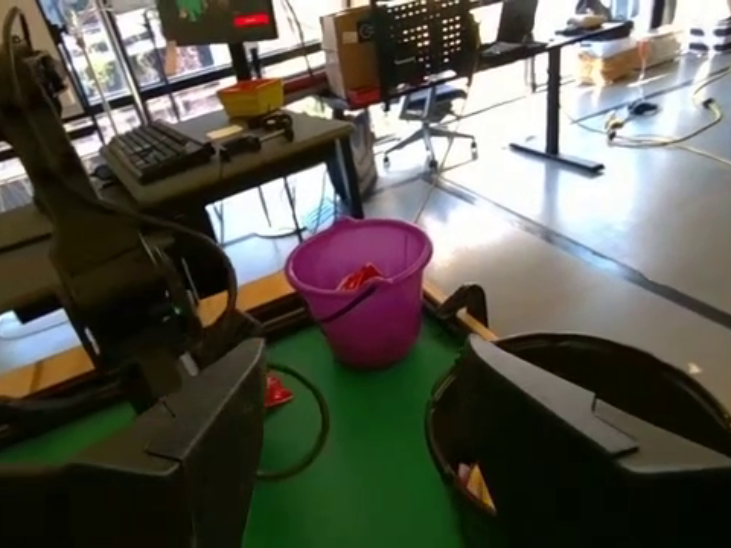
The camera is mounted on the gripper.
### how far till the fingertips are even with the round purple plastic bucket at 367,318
Approximately 14.8 inches.

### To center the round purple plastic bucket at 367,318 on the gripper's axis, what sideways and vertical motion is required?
Right: 1.5 inches, down: 6.8 inches.

